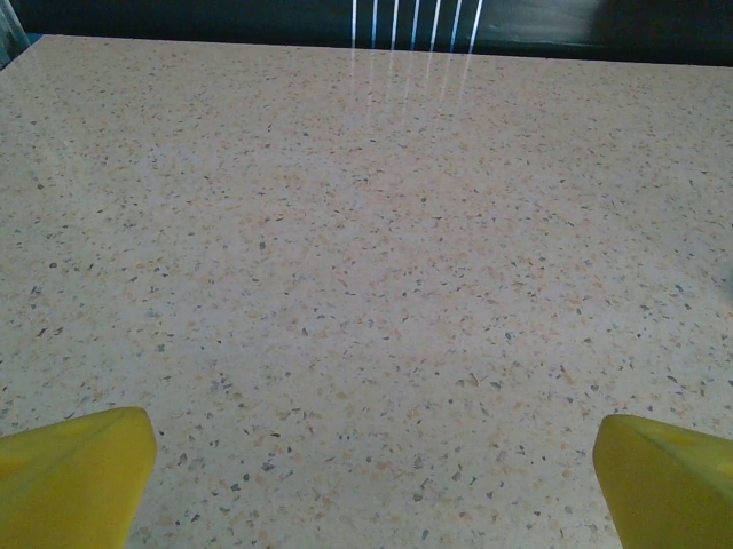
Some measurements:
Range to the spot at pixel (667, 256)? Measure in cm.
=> 23.7cm
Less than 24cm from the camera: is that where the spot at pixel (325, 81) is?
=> nope
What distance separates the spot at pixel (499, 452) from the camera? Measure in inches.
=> 6.5in
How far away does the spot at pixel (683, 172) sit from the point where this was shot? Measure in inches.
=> 11.4in
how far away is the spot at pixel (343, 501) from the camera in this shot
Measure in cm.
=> 15.1cm
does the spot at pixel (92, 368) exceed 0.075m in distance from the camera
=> yep
